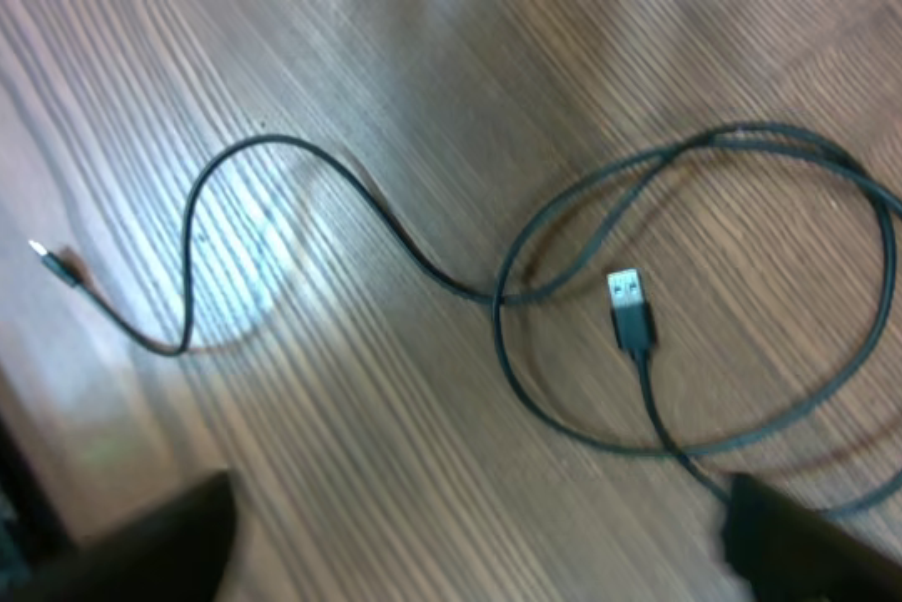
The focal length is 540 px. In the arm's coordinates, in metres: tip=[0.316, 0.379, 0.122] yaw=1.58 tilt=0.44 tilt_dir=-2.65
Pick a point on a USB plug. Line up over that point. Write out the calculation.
USB plug: at (633, 320)
Going straight down, the gripper lands at: (559, 373)
Gap right in the picture ≈ 0.029 m
Gap up in the picture ≈ 0.023 m
Picture right, in the arm's axes = (cos(yaw), sin(yaw)) = (cos(1.58), sin(1.58)) = (-0.009, 1.000)
Picture up, in the arm's axes = (-sin(yaw), cos(yaw)) = (-1.000, -0.009)
Move = gap right × picture right + gap up × picture up = 0.029 × (-0.009, 1.000) + 0.023 × (-1.000, -0.009) = (-0.023, 0.029) m
Goal = tip + move = (0.316, 0.379) + (-0.023, 0.029) = (0.293, 0.408) m
Length of the move = √((-0.023)² + 0.029²) = 0.037 m
Lined up to begin with (within 0.02 m)? 0.037 ≥ 0.02, so no
